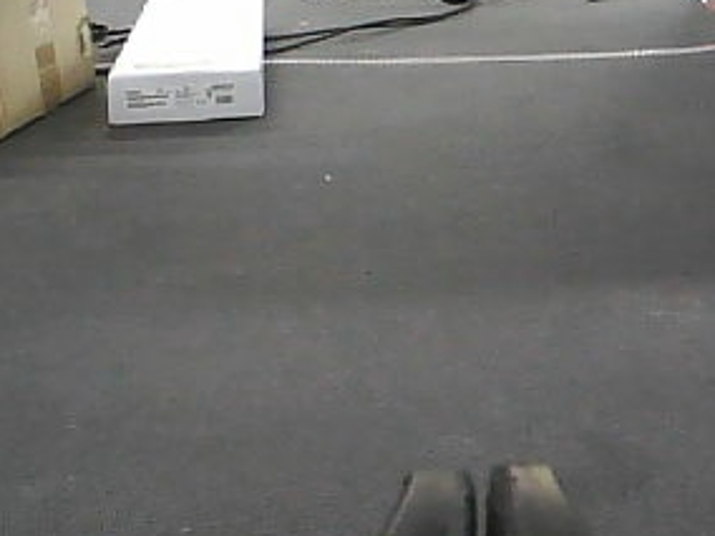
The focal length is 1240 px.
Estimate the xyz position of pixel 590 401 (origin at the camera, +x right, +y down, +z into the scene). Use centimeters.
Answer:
(11.0, 6.3, 58.3)

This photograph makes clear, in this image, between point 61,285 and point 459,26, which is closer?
point 61,285

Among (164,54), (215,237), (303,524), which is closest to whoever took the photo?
(303,524)

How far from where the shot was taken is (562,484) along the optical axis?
51.3cm

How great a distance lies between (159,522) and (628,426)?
207 millimetres

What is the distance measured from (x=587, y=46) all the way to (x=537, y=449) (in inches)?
38.98

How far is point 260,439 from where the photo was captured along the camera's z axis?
0.571m

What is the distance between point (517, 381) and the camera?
0.609 meters

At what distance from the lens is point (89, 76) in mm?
1332

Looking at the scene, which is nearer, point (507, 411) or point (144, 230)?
point (507, 411)

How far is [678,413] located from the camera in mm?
563

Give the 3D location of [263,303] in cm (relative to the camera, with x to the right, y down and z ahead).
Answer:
(-5.4, 2.0, 72.8)

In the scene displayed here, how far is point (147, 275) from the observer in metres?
0.785

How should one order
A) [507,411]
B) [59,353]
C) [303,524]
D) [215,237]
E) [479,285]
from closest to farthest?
[303,524] → [507,411] → [59,353] → [479,285] → [215,237]

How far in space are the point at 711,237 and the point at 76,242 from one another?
0.417 m

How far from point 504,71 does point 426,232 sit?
0.543m

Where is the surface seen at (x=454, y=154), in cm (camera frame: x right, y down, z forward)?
(7.9, -9.3, 101.9)

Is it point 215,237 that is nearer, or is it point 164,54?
point 215,237

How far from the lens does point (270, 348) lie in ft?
2.183

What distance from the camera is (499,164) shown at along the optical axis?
0.988 meters

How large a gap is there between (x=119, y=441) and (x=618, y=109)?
2.301 feet

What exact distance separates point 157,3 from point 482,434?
1.114 meters

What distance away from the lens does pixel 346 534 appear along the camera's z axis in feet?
1.608
